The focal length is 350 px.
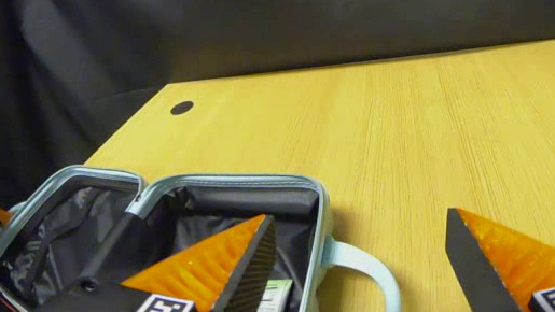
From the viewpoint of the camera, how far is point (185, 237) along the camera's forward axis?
412mm

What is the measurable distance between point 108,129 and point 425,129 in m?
0.846

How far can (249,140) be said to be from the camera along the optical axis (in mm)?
567

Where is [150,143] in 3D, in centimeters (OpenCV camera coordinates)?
(-24.6, -1.4, 63.8)

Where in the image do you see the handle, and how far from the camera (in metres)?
[364, 306], 0.302 metres

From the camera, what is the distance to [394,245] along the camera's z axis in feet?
1.130

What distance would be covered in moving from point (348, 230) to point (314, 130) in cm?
21.5

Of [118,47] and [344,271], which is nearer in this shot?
[344,271]

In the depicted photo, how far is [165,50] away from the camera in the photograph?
0.720m

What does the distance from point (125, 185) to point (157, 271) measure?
35.7cm

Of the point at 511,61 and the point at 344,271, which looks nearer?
the point at 344,271

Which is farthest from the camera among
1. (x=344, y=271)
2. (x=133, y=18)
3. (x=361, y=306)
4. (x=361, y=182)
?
(x=133, y=18)

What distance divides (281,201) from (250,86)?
407 millimetres

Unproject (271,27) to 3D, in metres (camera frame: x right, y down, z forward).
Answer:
(-0.020, -0.287, 0.643)

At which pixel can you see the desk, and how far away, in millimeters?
(484, 128), 425 millimeters

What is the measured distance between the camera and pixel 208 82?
778 mm

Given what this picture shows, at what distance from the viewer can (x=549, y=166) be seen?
1.096ft

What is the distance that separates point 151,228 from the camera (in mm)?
385

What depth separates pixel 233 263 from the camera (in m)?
0.128
